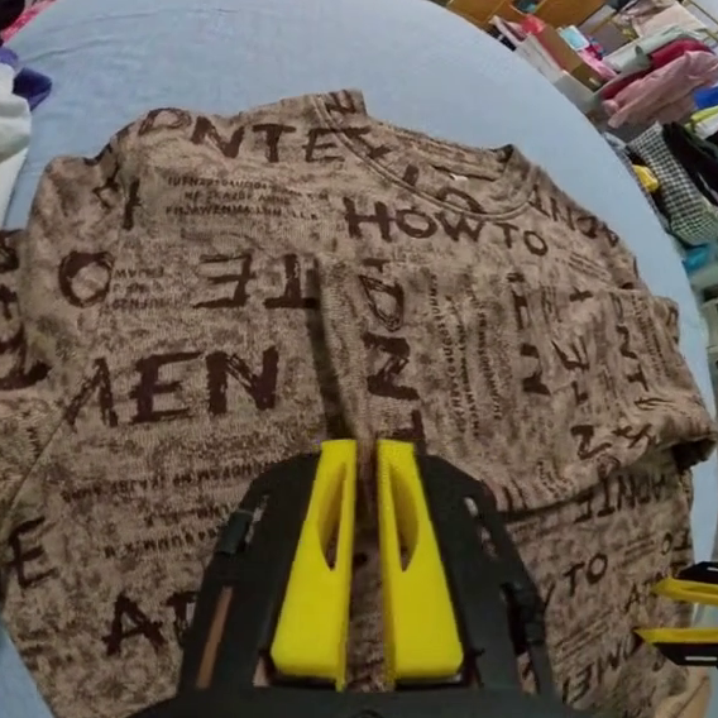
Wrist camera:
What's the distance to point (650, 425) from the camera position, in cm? The depth is 25.8 centimetres.
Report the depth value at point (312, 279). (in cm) It's about 20.5 centimetres away.
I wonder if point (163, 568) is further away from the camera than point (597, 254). nope
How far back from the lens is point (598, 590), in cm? Close to 21.6 centimetres.
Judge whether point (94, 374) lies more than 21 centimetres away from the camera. nope
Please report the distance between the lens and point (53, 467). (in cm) About 12.3 centimetres from the camera.
